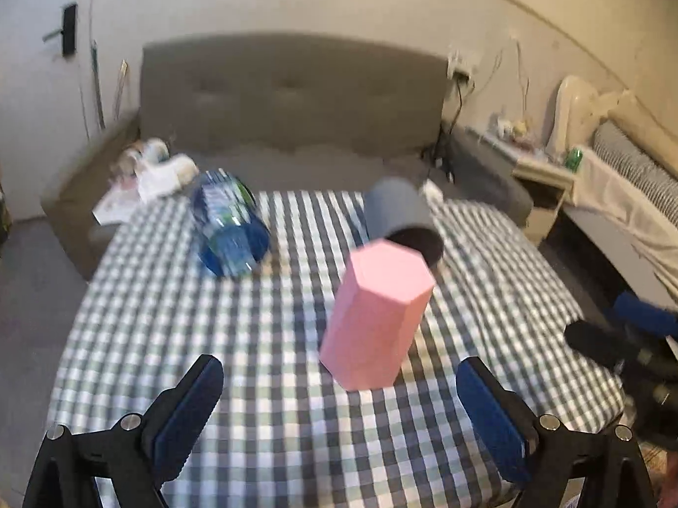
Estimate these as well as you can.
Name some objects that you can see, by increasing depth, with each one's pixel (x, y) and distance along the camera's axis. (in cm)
- pink hexagonal prism: [384, 292]; 16.2 cm
- blue plastic bottle: [233, 239]; 26.0 cm
- dark gray cylinder: [395, 212]; 28.6 cm
- gray sofa: [282, 111]; 95.2 cm
- green can: [573, 160]; 104.2 cm
- white nightstand: [548, 184]; 121.0 cm

